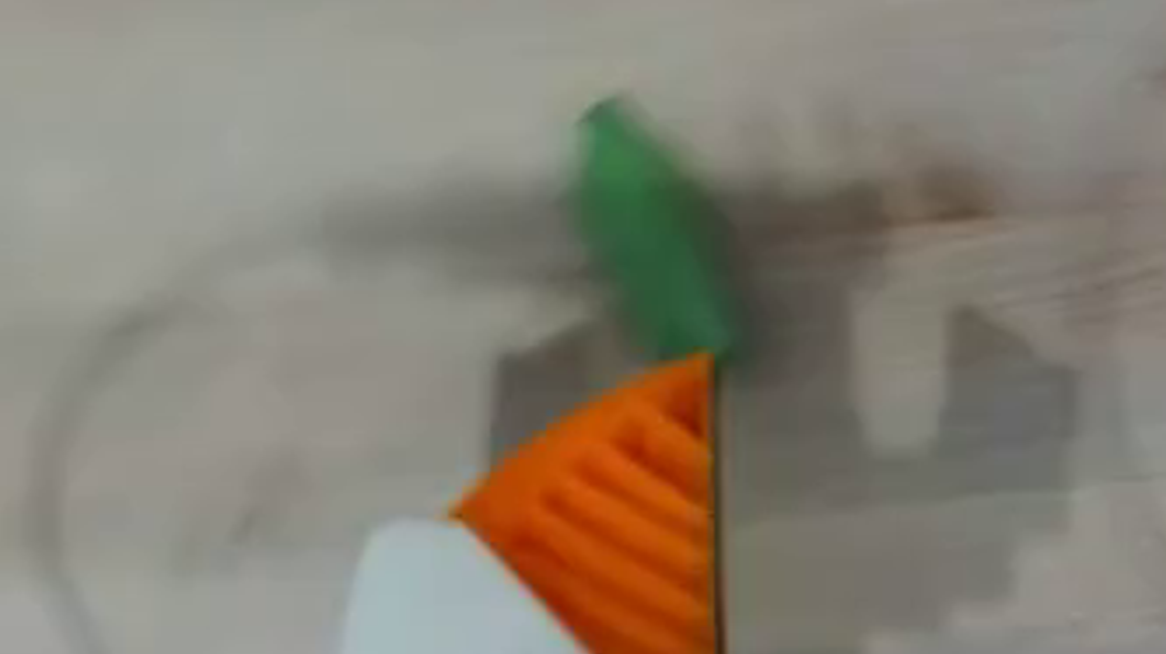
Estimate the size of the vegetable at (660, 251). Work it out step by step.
Physical size ≈ 8.9 cm
Endpoints: (590, 110), (711, 351)
Apparent size = √((711 − 590)² + (351 − 110)²) = 270 px
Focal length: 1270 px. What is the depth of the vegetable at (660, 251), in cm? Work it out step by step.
Distance from the camera = focal length × physical size ÷ apparent size = 1270 × 8.9 ÷ 270 = 41.9 cm
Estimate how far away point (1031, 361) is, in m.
0.429
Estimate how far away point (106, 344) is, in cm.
40.3
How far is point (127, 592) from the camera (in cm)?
40.0
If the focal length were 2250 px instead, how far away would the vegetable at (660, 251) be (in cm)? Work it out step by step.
Distance from the camera = focal length × physical size ÷ apparent size = 2250 × 8.9 ÷ 270 = 74.2 cm
